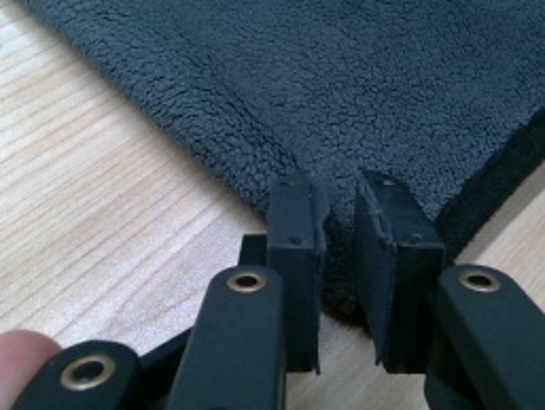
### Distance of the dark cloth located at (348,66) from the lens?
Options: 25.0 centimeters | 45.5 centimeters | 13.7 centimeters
13.7 centimeters

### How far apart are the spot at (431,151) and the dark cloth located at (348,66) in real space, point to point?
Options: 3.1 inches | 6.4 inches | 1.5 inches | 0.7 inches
1.5 inches

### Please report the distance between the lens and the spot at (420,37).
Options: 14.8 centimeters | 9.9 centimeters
14.8 centimeters

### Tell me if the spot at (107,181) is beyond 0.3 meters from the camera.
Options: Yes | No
No

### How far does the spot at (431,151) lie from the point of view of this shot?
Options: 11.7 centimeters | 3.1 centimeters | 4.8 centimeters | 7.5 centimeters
11.7 centimeters

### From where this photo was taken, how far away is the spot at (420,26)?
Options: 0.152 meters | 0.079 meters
0.152 meters

